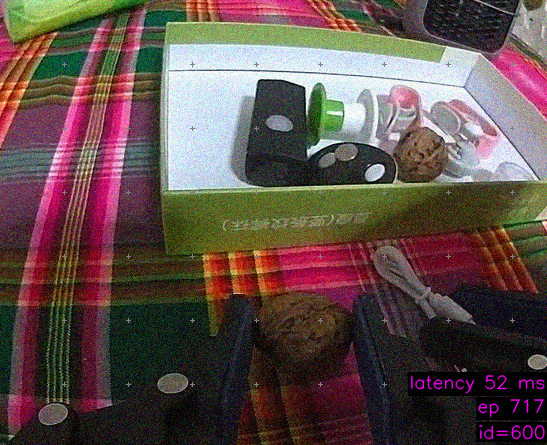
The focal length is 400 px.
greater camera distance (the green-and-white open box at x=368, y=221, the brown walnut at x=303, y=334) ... the green-and-white open box
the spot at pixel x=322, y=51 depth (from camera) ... 25 cm
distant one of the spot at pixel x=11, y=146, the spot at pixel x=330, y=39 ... the spot at pixel x=330, y=39
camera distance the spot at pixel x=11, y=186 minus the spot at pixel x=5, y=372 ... 5 cm
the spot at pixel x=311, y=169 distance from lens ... 18 cm
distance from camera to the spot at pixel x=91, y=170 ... 18 cm
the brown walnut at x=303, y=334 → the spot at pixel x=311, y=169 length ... 9 cm
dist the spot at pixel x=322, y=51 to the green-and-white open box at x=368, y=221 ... 15 cm
